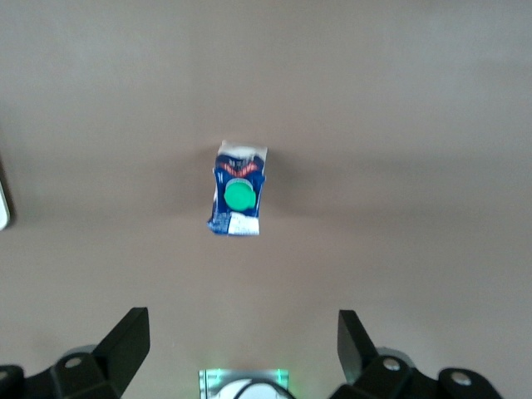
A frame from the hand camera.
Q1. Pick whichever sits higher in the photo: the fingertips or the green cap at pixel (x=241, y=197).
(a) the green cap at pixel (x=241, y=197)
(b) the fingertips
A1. a

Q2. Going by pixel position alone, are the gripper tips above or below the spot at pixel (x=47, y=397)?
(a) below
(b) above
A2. b

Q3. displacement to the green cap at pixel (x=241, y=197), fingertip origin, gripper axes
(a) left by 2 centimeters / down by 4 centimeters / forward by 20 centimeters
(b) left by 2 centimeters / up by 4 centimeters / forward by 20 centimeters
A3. b

